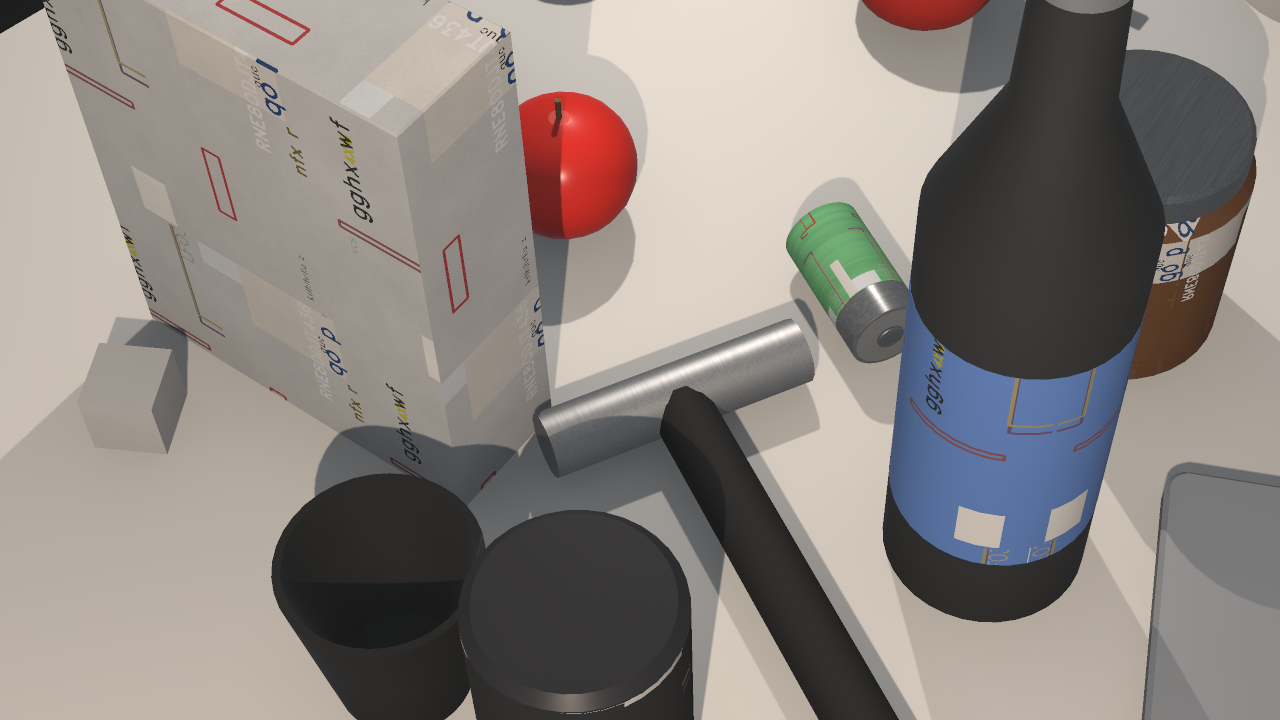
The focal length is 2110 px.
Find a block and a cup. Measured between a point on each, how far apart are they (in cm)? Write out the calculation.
Block: pixel (132, 398), depth: about 81.8 cm
Cup: pixel (381, 592), depth: about 77.5 cm
Gap in the image plane: about 12.4 cm
Depth gap = 81.8 - 77.5 = 4.3 cm
Distance = sqrt(gap in the image plane^2 + depth gap^2) = sqrt(12.4^2 + 4.3^2) = 13.1 cm
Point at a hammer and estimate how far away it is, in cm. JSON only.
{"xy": [729, 493], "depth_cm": 78.8}
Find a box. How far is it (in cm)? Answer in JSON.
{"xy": [329, 209], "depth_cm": 71.2}
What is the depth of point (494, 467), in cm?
82.2
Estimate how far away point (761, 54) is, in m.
0.964
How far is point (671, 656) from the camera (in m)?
0.654
